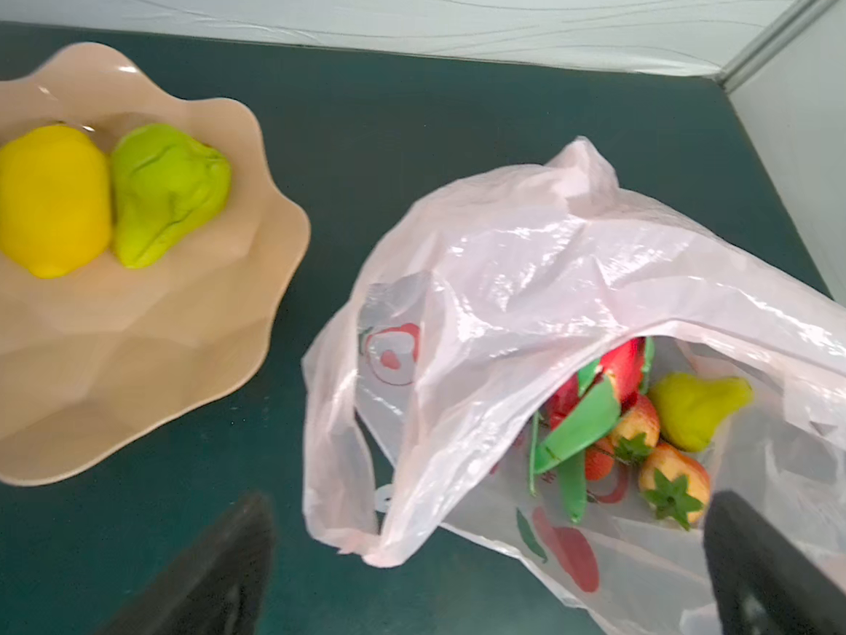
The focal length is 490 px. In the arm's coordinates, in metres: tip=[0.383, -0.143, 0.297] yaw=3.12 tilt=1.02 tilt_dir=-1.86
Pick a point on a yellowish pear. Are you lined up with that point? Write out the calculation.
Yellowish pear: at (700, 406)
Spot straight below the gripper: (347, 537)
Error right in the picture ≈ 0.304 m
Error up in the picture ≈ 0.093 m
Picture right, in the arm's axes = (cos(yaw), sin(yaw)) = (cos(3.12), sin(3.12)) = (-1.000, 0.022)
Picture up, in the arm's axes = (-sin(yaw), cos(yaw)) = (-0.022, -1.000)
Move = error right × picture right + error up × picture up = 0.304 × (-1.000, 0.022) + 0.093 × (-0.022, -1.000) = (-0.306, -0.086) m
Goal = tip + move = (0.383, -0.143) + (-0.306, -0.086) = (0.077, -0.229) m
Distance to move = √((-0.306)² + (-0.086)²) = 0.318 m
Lined up (within 0.02 m)? 0.318 ≥ 0.02, so no
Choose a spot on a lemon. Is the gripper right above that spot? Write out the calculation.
Lemon: at (48, 199)
Spot straight below the gripper: (347, 537)
Error right in the picture ≈ -0.180 m
Error up in the picture ≈ 0.162 m
Picture right, in the arm's axes = (cos(yaw), sin(yaw)) = (cos(3.12), sin(3.12)) = (-1.000, 0.022)
Picture up, in the arm's axes = (-sin(yaw), cos(yaw)) = (-0.022, -1.000)
Move = error right × picture right + error up × picture up = -0.180 × (-1.000, 0.022) + 0.162 × (-0.022, -1.000) = (0.176, -0.166) m
Goal = tip + move = (0.383, -0.143) + (0.176, -0.166) = (0.559, -0.309) m
Distance to move = √(0.176² + (-0.166)²) = 0.242 m
Lined up (within 0.02 m)? 0.242 ≥ 0.02, so no
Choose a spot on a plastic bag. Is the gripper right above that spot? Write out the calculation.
Plastic bag: at (550, 279)
Spot straight below the gripper: (347, 537)
Error right in the picture ≈ 0.076 m
Error up in the picture ≈ 0.105 m
Picture right, in the arm's axes = (cos(yaw), sin(yaw)) = (cos(3.12), sin(3.12)) = (-1.000, 0.022)
Picture up, in the arm's axes = (-sin(yaw), cos(yaw)) = (-0.022, -1.000)
Move = error right × picture right + error up × picture up = 0.076 × (-1.000, 0.022) + 0.105 × (-0.022, -1.000) = (-0.078, -0.103) m
Goal = tip + move = (0.383, -0.143) + (-0.078, -0.103) = (0.305, -0.246) m
Distance to move = √((-0.078)² + (-0.103)²) = 0.129 m
Lined up (within 0.02 m)? 0.129 ≥ 0.02, so no
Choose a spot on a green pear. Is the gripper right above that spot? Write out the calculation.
Green pear: at (164, 195)
Spot straight below the gripper: (347, 537)
Error right in the picture ≈ -0.124 m
Error up in the picture ≈ 0.175 m
Picture right, in the arm's axes = (cos(yaw), sin(yaw)) = (cos(3.12), sin(3.12)) = (-1.000, 0.022)
Picture up, in the arm's axes = (-sin(yaw), cos(yaw)) = (-0.022, -1.000)
Move = error right × picture right + error up × picture up = -0.124 × (-1.000, 0.022) + 0.175 × (-0.022, -1.000) = (0.120, -0.178) m
Goal = tip + move = (0.383, -0.143) + (0.120, -0.178) = (0.503, -0.321) m
Distance to move = √(0.120² + (-0.178)²) = 0.215 m
Lined up (within 0.02 m)? 0.215 ≥ 0.02, so no
